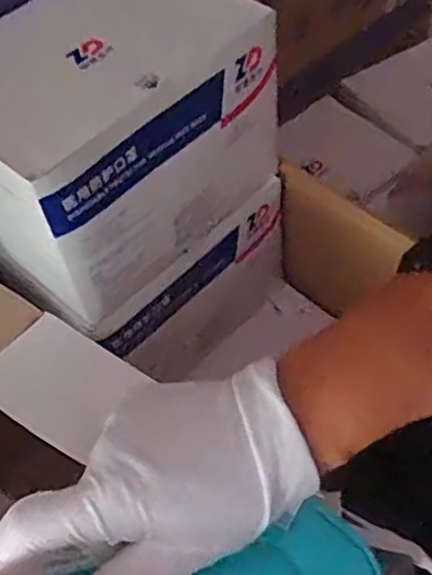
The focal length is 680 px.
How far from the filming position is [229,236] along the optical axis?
70.9 cm

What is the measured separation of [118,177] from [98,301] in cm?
12.3

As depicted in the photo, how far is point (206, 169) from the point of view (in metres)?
0.637

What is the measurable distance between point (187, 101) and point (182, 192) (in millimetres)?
86

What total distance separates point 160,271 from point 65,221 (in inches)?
5.69

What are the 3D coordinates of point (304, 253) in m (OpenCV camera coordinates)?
(0.104, -0.040, 0.796)

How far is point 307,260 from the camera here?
80.2cm

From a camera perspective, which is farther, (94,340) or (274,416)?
(94,340)

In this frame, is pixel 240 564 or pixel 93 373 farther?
pixel 93 373

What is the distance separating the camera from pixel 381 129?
1.075 metres

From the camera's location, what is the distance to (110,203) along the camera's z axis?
1.767 feet

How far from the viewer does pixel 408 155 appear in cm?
107.5

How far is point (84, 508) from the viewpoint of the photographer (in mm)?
245

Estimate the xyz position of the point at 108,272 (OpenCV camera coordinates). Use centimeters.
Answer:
(-9.4, -1.3, 58.9)

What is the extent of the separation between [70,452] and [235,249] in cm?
29.3

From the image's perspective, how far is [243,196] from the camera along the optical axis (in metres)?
0.701

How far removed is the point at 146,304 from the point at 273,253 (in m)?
0.236

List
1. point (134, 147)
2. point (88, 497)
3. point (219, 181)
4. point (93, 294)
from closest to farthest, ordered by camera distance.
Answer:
point (88, 497) < point (134, 147) < point (93, 294) < point (219, 181)

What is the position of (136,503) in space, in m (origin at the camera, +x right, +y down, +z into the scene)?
(-0.029, 0.079, 0.245)

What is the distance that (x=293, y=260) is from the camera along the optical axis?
2.692ft

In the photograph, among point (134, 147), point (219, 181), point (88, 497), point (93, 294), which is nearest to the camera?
point (88, 497)

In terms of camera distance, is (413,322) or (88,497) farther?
(413,322)

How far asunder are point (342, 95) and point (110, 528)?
95.4 cm
